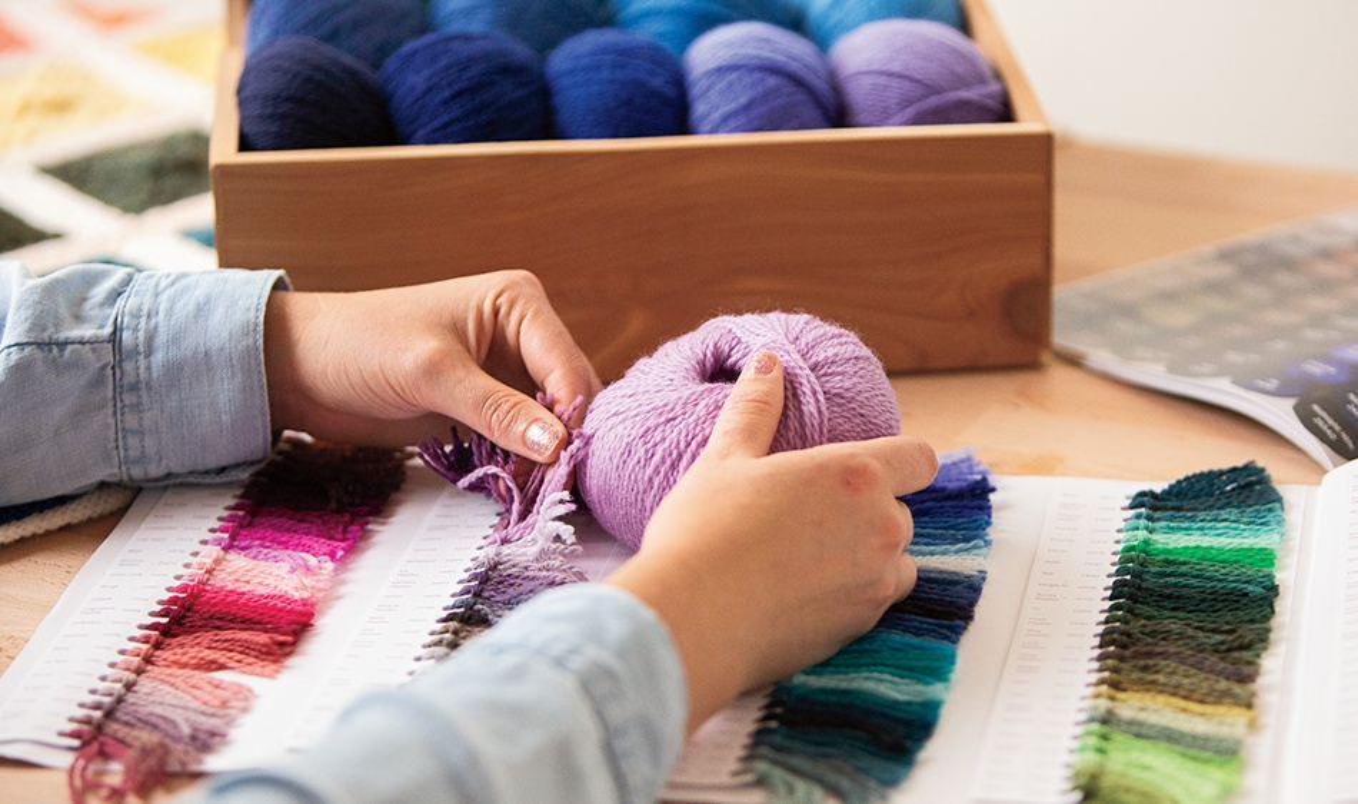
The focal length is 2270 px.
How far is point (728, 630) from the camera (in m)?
0.691
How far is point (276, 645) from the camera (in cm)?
75.6
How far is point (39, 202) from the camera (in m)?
1.162
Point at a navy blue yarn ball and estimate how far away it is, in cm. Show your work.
Pixel: (466, 89)
Endpoints: (382, 85), (546, 93)
Apparent span = √((546 − 382)² + (93 − 85)²) = 164 px
True span ≈ 7.0 cm
Depth = focal length × true span / apparent span = 2270 × 7.0 / 164 = 96.9 cm
